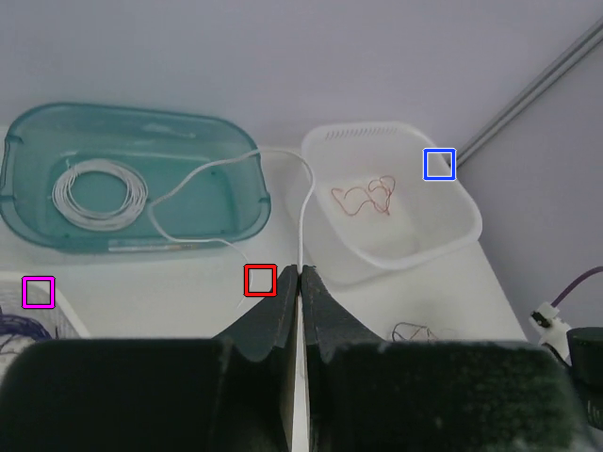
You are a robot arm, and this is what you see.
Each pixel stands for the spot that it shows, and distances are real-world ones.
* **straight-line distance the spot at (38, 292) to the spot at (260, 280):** 31 centimetres
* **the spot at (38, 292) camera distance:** 43 centimetres
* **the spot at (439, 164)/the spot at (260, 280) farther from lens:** The spot at (439, 164)
